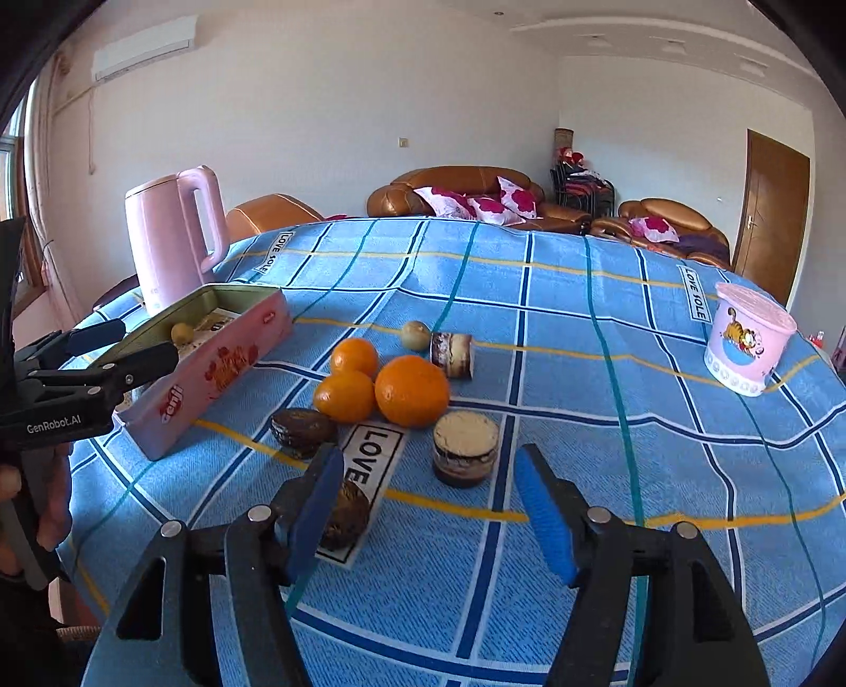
**Question:** Check this for me: is the big orange at (412, 390) wider than 0.02 metres? Yes or no?
**Answer:** yes

**Question:** Which direction in the image, down or up, should the big orange at (412, 390) be moved toward the dark pastry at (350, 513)?
**Answer:** down

